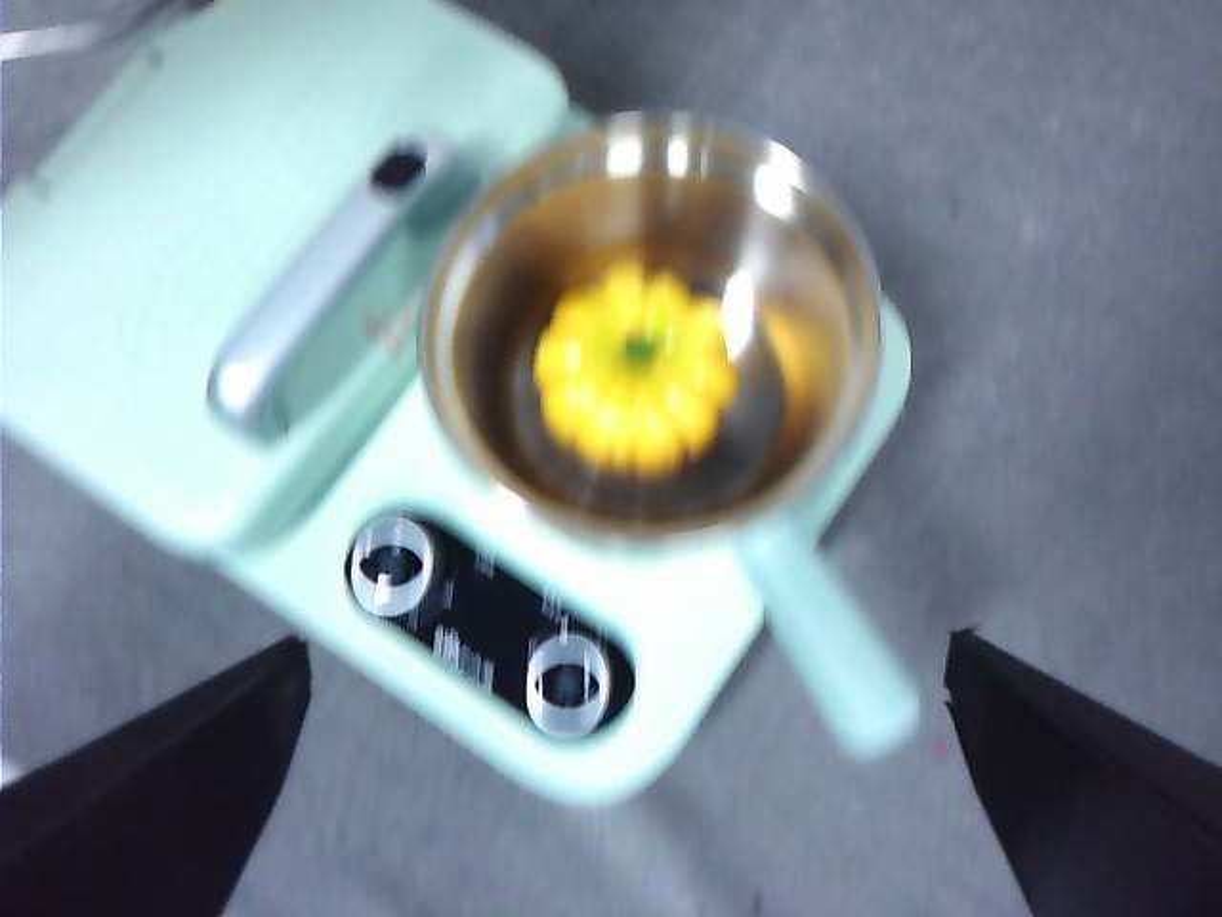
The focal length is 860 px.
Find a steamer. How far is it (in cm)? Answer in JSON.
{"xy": [512, 411], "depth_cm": 31.2}
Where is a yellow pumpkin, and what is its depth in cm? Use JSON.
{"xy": [634, 369], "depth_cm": 31.2}
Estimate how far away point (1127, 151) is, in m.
0.441
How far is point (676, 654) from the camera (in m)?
0.353
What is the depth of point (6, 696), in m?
0.409
